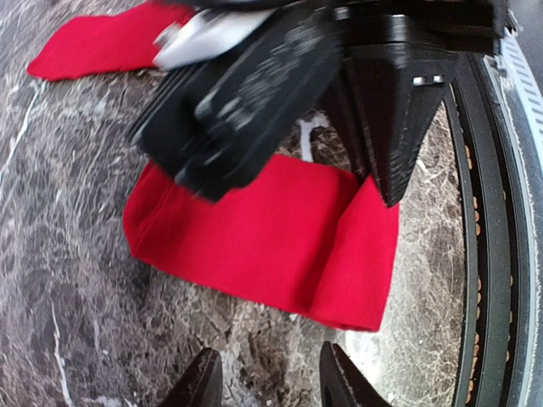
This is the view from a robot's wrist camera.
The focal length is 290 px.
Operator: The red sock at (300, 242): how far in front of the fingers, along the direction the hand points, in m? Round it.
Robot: around 0.06 metres
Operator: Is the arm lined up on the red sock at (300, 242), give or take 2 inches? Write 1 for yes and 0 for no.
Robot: 1
